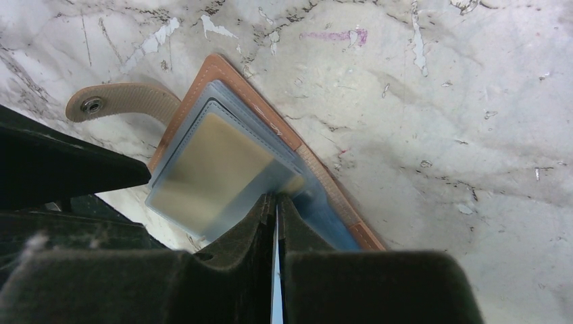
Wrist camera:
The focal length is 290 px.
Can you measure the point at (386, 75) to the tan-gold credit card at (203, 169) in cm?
9.8
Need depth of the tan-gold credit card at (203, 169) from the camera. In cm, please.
15.2
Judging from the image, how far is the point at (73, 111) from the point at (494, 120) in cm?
17.2
